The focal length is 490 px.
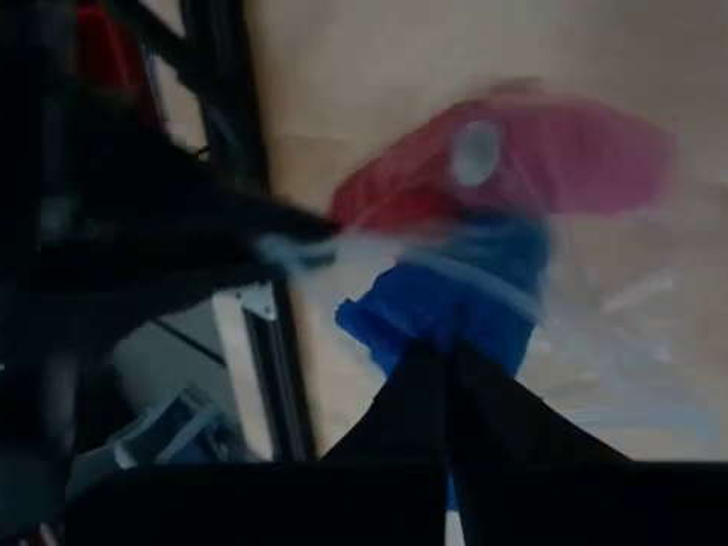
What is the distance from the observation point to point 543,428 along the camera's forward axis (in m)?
0.06

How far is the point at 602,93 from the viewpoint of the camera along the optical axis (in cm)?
24.5

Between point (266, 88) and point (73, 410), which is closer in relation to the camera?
point (73, 410)

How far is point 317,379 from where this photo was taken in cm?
56.7

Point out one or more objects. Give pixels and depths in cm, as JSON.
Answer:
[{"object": "bandage", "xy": [460, 296], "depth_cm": 12.0}]

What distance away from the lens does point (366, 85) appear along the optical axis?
360mm

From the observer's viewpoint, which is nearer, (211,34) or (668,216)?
(668,216)

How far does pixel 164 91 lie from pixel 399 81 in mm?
316

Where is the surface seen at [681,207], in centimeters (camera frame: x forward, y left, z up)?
(23.6, -16.2, 3.4)

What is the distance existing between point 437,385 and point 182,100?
1.680 feet

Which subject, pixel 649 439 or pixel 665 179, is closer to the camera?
pixel 665 179

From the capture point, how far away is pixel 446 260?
133 millimetres

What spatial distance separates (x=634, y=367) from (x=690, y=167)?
0.409 feet

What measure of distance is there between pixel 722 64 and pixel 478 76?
0.425 ft

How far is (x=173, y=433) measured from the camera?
1.93 metres

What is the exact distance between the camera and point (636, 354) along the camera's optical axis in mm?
282

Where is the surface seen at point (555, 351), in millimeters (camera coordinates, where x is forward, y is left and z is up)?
(324, -131, -53)

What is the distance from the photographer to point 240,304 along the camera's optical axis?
2.000 ft
